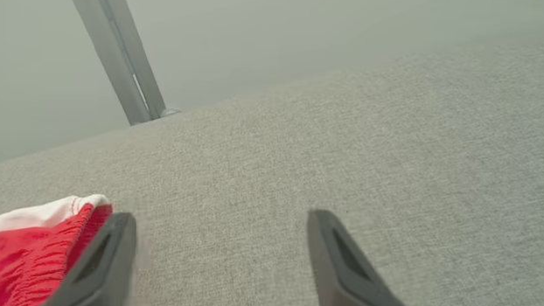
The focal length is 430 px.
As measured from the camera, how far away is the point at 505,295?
0.19m

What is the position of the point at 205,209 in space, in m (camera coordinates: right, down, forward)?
(-0.042, 0.036, 0.269)

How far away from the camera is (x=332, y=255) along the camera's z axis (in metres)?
0.09

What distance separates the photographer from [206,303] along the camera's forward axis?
0.681 feet

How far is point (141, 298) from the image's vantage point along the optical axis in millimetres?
215

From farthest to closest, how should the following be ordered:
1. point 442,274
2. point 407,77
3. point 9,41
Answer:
point 9,41 → point 407,77 → point 442,274

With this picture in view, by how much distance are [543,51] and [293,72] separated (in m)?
0.41

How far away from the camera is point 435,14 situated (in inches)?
28.56

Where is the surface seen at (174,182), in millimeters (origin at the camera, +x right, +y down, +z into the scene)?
(-70, 21, 303)

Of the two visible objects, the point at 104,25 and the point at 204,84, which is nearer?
the point at 104,25

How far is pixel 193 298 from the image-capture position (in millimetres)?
210

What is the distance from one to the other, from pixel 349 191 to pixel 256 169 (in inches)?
2.64

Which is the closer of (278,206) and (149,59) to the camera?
(278,206)

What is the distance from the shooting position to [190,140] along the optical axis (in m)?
0.36

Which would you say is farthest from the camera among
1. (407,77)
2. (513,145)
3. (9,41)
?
(9,41)

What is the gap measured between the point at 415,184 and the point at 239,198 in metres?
0.10

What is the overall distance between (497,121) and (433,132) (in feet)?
0.12

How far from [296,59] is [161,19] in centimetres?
22.5

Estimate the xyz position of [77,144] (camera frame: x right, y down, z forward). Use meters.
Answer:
(-0.198, -0.009, 0.420)

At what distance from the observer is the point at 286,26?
702mm

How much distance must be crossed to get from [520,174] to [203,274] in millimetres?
178

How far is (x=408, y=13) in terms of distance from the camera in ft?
2.36

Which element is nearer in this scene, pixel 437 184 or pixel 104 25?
pixel 437 184
